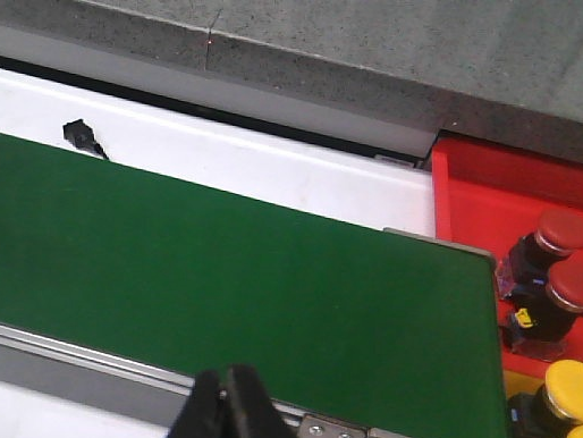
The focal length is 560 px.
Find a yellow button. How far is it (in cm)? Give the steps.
Position in the image: (567, 373)
Endpoints: (565, 360), (565, 415)
Apparent size = 415 - 360 = 55 px
Physical size ≈ 3.2 cm
Depth = focal length × physical size / apparent size = 560 × 3.2 / 55 = 32.6 cm
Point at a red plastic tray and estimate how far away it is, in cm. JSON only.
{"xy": [493, 190], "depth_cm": 53.3}
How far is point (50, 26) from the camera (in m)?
0.52
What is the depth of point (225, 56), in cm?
49.6
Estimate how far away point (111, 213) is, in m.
0.36
